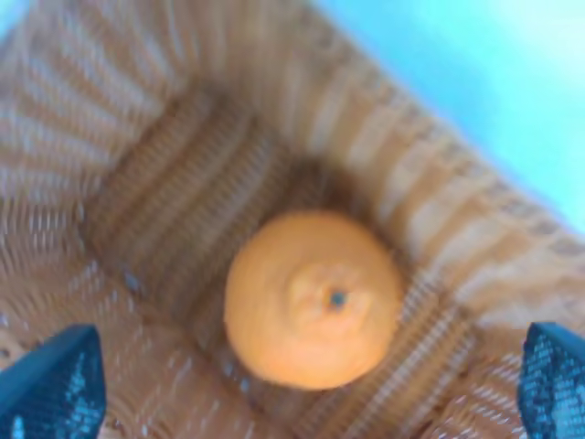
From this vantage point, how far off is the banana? banana not found
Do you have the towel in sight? no
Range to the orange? about 246 mm
